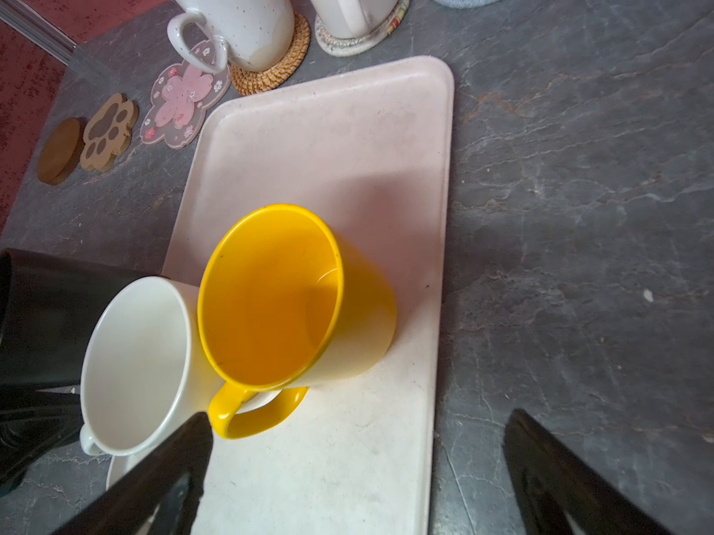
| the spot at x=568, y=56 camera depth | 21.2 centimetres |
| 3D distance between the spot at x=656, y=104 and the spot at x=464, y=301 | 16.2 centimetres |
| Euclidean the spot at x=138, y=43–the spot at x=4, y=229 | 37.2 centimetres |
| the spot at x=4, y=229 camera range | 50.0 centimetres |
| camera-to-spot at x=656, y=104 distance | 18.4 centimetres |
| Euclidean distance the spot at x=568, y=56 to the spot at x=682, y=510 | 25.5 centimetres |
